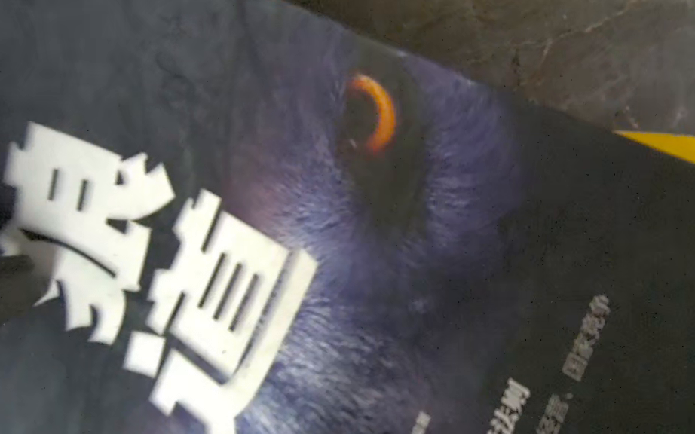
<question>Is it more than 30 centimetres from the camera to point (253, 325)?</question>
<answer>no</answer>
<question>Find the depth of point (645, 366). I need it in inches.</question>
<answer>3.0 inches or so.</answer>
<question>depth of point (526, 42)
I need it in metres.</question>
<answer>Estimated at 0.137 metres.</answer>
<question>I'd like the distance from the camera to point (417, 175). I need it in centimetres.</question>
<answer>The depth is 10.2 centimetres.</answer>
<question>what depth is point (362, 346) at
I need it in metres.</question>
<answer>Estimated at 0.109 metres.</answer>
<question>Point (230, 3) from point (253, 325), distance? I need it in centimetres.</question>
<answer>6.8 centimetres or so.</answer>
